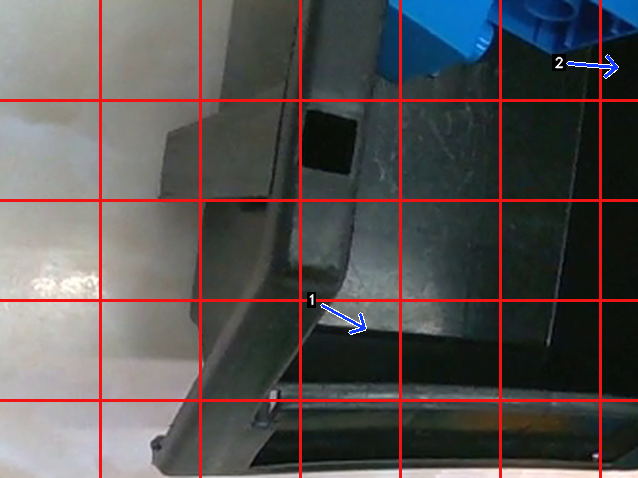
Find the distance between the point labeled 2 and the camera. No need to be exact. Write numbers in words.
Twenty centimetres.
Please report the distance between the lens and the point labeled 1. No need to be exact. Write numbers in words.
Eighteen centimetres.
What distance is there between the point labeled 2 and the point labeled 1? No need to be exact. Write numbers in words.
Ten centimetres.
